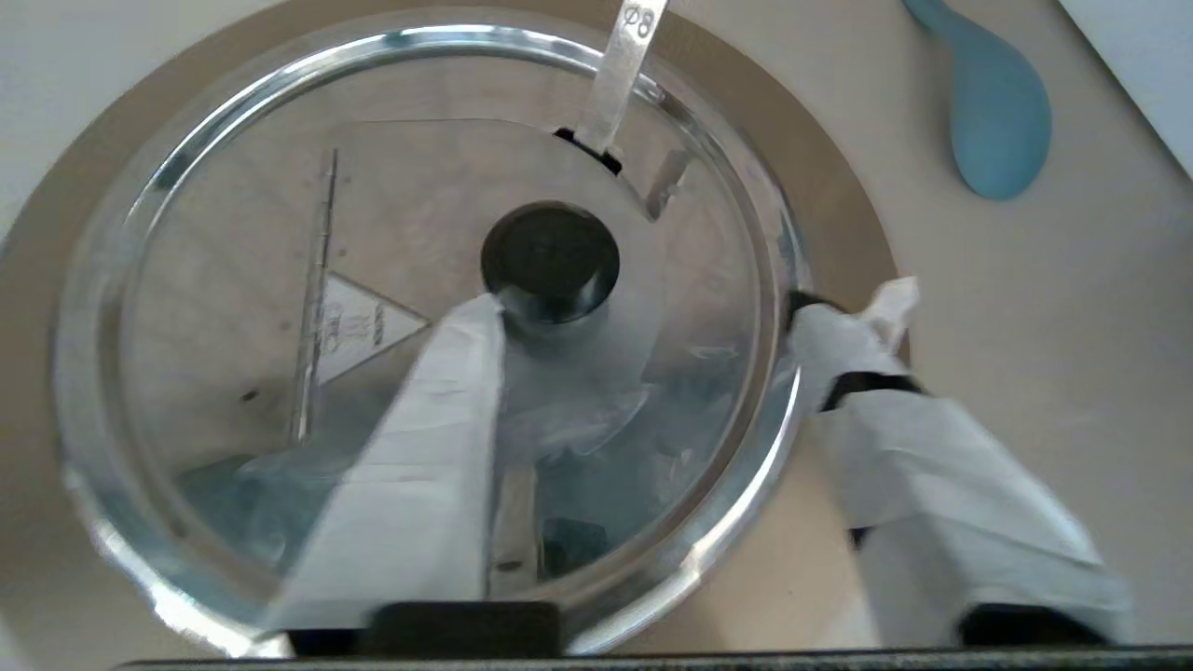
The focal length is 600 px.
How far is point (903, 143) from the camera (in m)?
0.253
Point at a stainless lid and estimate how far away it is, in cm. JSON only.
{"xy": [232, 280], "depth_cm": 20.6}
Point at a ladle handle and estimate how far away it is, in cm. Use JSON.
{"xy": [622, 74], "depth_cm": 21.6}
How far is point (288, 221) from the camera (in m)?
0.215
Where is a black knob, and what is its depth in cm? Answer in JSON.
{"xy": [549, 263], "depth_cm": 19.3}
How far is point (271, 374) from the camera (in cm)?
19.4
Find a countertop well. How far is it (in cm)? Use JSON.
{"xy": [840, 223], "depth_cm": 23.3}
